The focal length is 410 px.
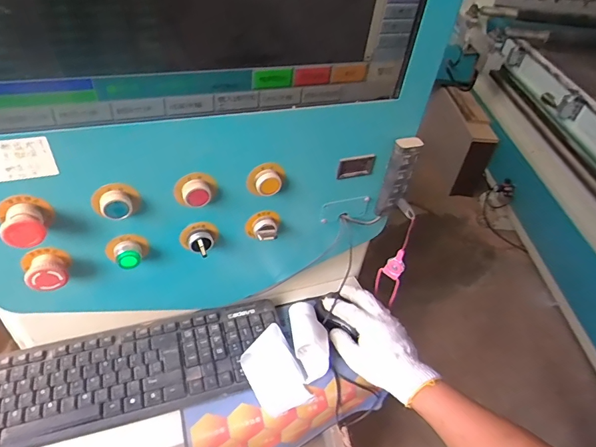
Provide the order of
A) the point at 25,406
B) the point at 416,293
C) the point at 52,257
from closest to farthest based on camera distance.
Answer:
the point at 52,257 < the point at 25,406 < the point at 416,293

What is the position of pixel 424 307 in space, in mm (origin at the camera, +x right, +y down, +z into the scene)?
(632, 421, 2069)

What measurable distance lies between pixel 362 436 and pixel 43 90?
145.0cm

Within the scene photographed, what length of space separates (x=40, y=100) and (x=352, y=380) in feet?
1.632

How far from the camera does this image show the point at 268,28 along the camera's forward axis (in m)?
0.364

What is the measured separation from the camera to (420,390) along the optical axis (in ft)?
1.738

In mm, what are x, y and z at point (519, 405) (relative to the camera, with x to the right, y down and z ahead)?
(961, 789, 1806)

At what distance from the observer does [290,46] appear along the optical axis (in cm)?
38.1

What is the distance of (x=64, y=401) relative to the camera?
0.502 meters

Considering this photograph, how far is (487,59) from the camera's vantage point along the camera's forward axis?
210.7 cm

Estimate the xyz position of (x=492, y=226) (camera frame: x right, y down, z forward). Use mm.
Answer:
(1095, 17, 2335)

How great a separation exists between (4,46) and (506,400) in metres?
2.108

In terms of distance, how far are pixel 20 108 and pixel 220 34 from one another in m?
0.175

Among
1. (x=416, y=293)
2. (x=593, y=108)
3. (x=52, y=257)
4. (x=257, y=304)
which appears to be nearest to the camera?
(x=52, y=257)

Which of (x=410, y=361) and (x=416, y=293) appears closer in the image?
(x=410, y=361)

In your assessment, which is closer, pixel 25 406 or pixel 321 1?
pixel 321 1

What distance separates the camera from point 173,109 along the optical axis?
37.7cm

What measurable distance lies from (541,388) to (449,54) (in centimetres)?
184.4

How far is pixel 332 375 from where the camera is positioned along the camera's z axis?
0.580m

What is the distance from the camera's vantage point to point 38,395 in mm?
503

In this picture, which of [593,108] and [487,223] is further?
[487,223]

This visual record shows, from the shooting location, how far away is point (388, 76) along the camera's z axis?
1.466 feet

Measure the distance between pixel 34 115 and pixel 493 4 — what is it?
2.531m
